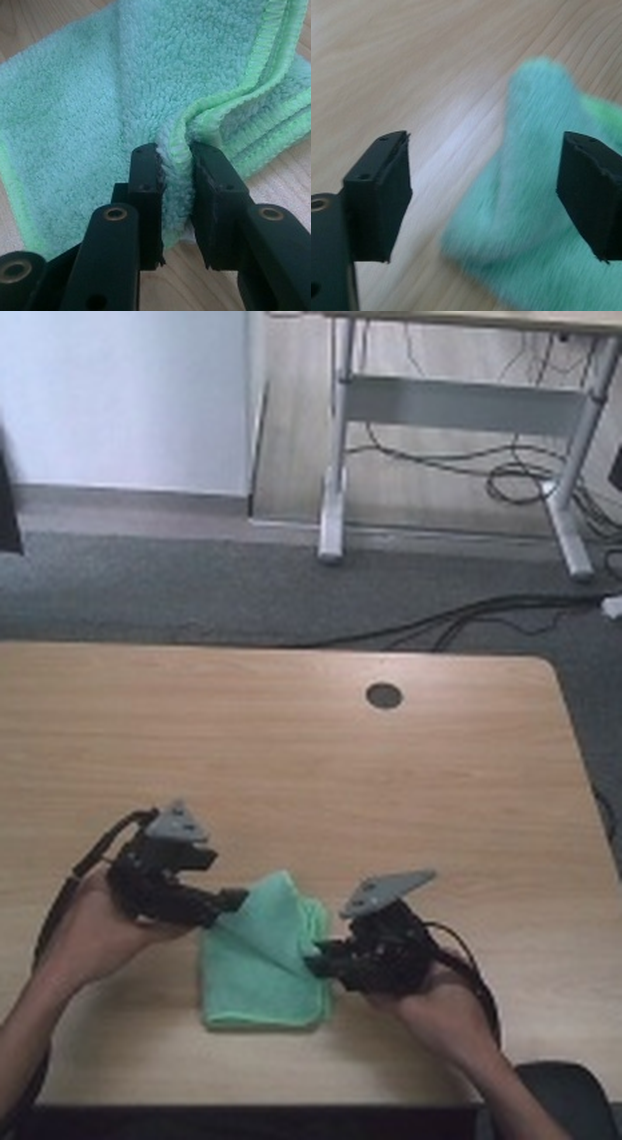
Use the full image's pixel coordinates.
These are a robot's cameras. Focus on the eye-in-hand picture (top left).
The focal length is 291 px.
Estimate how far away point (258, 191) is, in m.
0.111
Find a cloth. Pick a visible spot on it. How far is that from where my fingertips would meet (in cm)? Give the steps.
Where the fingertips would meet: pixel (172, 173), depth ≈ 11.2 cm
Cloth: pixel (87, 125), depth ≈ 13.2 cm
Ahead = object depth - fingertip depth = 13.2 - 11.2 = 2.0 cm
Right of the fingertips ≈ -3.7 cm
Down from the fingertips ≈ -2.0 cm
Distance = sqrt(ahead^2 + right^2 + down^2) = sqrt(2.0^2 + (-3.7)^2 + (-2.0)^2) = 4.7 cm
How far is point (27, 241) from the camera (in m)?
0.107
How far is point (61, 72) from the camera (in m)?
0.150
